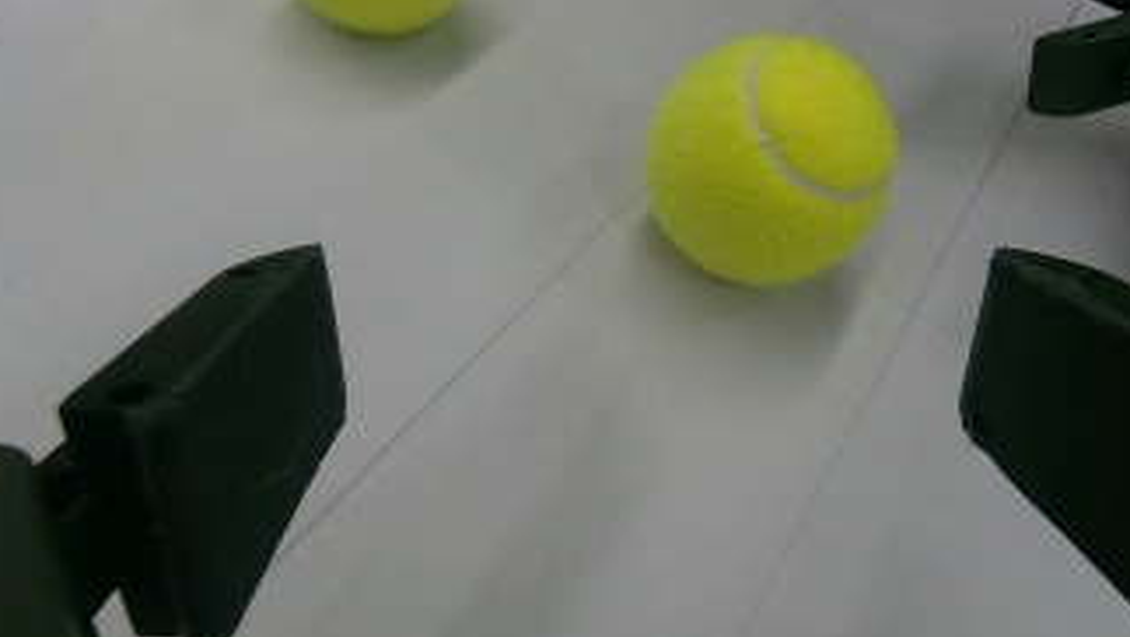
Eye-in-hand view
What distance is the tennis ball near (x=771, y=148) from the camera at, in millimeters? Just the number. 180
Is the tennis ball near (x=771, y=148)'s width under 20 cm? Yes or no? Yes
